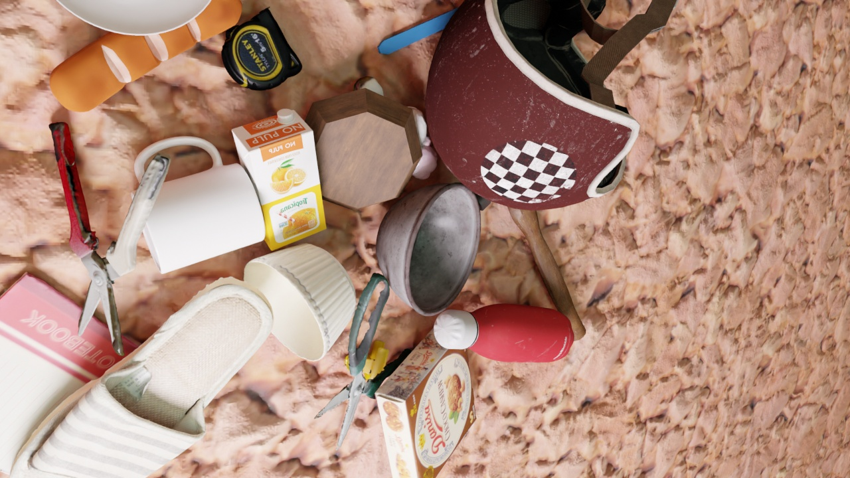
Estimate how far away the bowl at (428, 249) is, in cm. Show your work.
Edge pixels: (429, 185), (429, 315)
Physical size across the line of sight ~ 14.1 cm
Size in the image = 315 - 185 = 130 px
Focal length ~ 610 px
Distance = focal length * physical size / size in the image = 610 * 14.1 / 130 = 66.2 cm
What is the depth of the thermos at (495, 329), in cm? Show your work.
Edge pixels: (433, 334), (574, 334)
Physical size across the line of sight ~ 17.4 cm
Size in the image = 574 - 433 = 141 px
Distance = focal length * physical size / size in the image = 610 * 17.4 / 141 = 75.3 cm
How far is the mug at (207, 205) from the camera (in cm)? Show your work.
Edge pixels: (173, 137), (212, 257)
Physical size across the line of sight ~ 11.1 cm
Size in the image = sqrt((212 - 173)**2 + (257 - 137)**2) = 126 px
Distance = focal length * physical size / size in the image = 610 * 11.1 / 126 = 53.7 cm
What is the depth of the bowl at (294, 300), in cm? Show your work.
Edge pixels: (268, 253), (323, 357)
Physical size across the line of sight ~ 11.5 cm
Size in the image = sqrt((323 - 268)**2 + (357 - 253)**2) = 118 px
Distance = focal length * physical size / size in the image = 610 * 11.5 / 118 = 59.4 cm
